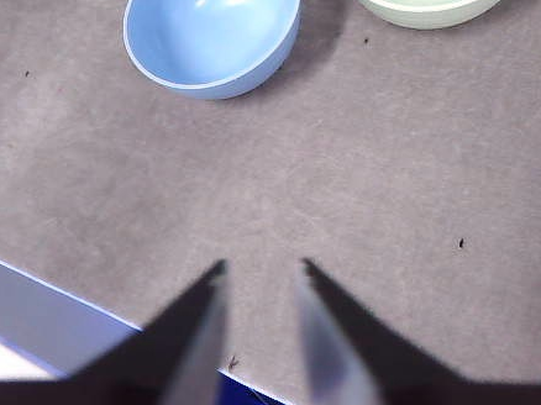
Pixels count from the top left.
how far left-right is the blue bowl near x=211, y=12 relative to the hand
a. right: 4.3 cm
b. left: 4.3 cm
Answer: b. left: 4.3 cm
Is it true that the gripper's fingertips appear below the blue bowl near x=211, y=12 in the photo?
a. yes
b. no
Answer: a. yes
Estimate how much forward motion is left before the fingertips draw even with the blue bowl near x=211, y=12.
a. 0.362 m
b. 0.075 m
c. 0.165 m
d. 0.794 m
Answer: a. 0.362 m
